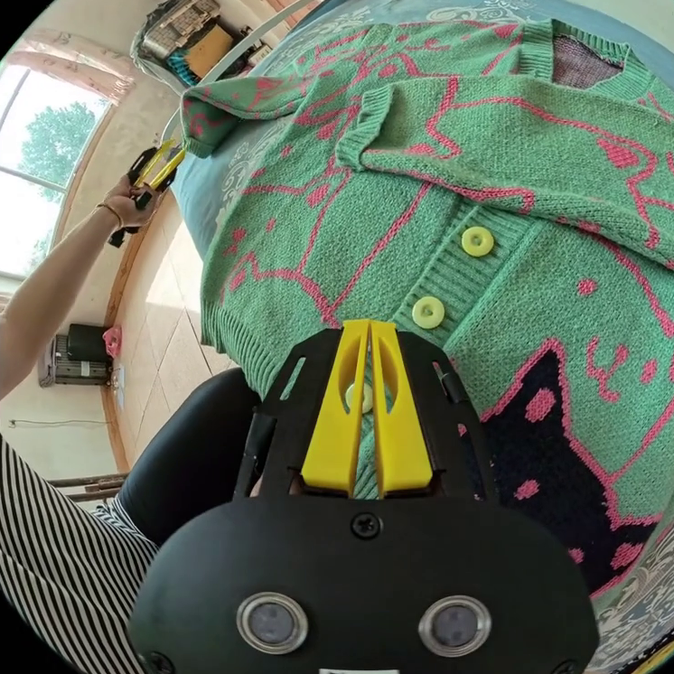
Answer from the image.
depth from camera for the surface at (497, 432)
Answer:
16.9 cm
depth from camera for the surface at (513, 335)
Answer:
17.1 cm
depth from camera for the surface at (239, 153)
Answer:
44.0 cm
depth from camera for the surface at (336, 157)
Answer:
26.7 cm
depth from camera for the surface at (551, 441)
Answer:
14.5 cm
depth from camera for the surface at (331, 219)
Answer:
27.7 cm
